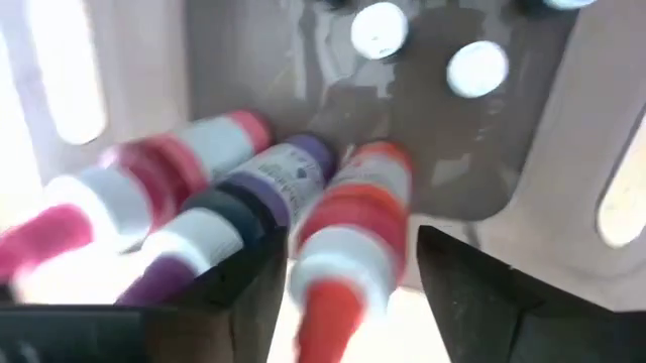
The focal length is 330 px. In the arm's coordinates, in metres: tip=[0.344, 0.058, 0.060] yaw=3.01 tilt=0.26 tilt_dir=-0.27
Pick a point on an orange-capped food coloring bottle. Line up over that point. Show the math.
Orange-capped food coloring bottle: pixel (348, 237)
Where the gripper would land: (356, 241)
Gap right in the image ≈ 0.001 m
Gap up in the image ≈ 0.012 m
Image right, in the arm's axes = (cos(yaw), sin(yaw)) = (cos(3.01), sin(3.01)) = (-0.991, 0.131)
Image up, in the arm's axes = (-sin(yaw), cos(yaw)) = (-0.131, -0.991)
Move = gap right * image right + gap up * image up = 0.001 * (-0.991, 0.131) + 0.012 * (-0.131, -0.991) = (-0.003, -0.012) m
New position = tip + move = (0.344, 0.058) + (-0.003, -0.012) = (0.341, 0.046) m
Distance to move = sqrt((-0.003)^2 + (-0.012)^2) = 0.012 m
Lined up before the move (within 0.02 m)? 0.012 < 0.02, so yes
